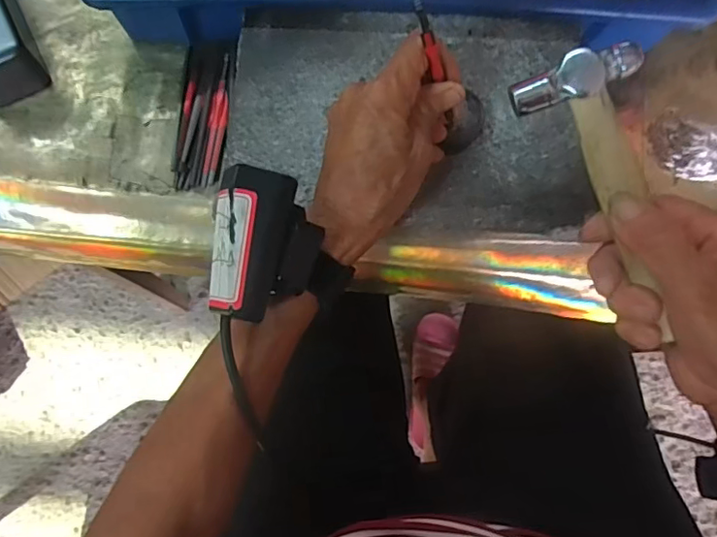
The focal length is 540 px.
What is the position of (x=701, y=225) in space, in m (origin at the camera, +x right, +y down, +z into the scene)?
(0.157, -0.020, 0.276)

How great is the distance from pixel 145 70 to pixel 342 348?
290mm

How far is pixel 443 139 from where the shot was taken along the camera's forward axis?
0.34m

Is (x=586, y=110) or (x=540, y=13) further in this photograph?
(x=540, y=13)

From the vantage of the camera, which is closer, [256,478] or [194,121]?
[194,121]

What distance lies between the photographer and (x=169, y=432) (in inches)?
9.96

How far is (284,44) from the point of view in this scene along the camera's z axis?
368mm

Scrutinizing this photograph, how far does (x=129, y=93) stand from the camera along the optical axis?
0.41m

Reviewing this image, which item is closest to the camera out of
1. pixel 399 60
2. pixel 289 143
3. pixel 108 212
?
pixel 399 60

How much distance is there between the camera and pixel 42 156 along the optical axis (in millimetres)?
390

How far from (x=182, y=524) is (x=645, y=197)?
276mm

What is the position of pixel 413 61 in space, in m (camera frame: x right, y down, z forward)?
(0.025, -0.101, 0.274)

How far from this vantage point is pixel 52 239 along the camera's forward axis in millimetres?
403

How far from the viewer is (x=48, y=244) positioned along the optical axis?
0.41 m

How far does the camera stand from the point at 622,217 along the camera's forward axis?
0.29 m

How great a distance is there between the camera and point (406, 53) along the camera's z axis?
0.896 feet

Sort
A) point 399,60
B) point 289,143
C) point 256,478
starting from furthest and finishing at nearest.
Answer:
point 256,478 > point 289,143 > point 399,60

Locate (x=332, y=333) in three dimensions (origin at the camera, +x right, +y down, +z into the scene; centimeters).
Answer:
(-2.6, 6.0, 49.5)

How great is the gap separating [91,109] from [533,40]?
0.32m

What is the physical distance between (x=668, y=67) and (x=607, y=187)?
8.73 inches

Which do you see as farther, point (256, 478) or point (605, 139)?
point (256, 478)

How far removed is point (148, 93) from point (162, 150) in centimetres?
4.8

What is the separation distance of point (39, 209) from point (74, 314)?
547mm
